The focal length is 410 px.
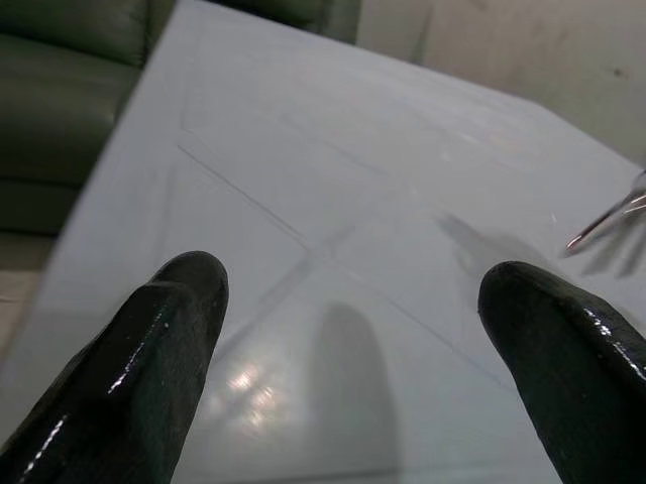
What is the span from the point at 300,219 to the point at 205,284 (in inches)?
4.56

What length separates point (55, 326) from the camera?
11.2cm

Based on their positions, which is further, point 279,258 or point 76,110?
point 76,110

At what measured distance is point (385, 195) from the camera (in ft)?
0.83

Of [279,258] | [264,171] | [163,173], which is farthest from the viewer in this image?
[264,171]

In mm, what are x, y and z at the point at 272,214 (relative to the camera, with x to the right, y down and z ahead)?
(-27, -13, 195)

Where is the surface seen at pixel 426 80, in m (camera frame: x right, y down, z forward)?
(0.160, -0.267, 0.674)

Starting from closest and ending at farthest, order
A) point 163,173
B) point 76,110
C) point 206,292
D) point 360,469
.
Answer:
point 206,292
point 360,469
point 163,173
point 76,110

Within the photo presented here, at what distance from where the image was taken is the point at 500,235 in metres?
0.25

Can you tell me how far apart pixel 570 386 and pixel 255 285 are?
0.11 m

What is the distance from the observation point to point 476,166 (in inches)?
14.12

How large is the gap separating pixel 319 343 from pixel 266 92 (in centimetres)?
27.8

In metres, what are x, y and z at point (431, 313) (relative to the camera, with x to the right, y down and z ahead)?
(0.042, 0.029, 0.169)

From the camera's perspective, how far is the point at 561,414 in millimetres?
73

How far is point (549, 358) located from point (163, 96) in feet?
0.93

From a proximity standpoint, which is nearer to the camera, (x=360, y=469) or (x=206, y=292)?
(x=206, y=292)

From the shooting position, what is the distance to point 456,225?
24.7 cm

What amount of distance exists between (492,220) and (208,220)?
0.18 m

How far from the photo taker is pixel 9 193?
0.89 metres

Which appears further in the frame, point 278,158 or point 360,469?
point 278,158

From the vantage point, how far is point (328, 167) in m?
0.26

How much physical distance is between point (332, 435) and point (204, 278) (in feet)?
0.19

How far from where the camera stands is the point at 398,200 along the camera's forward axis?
251 mm
